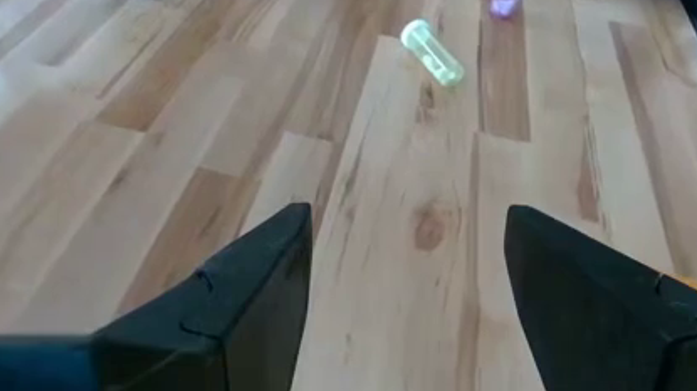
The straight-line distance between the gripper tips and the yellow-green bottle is 35.6 centimetres.
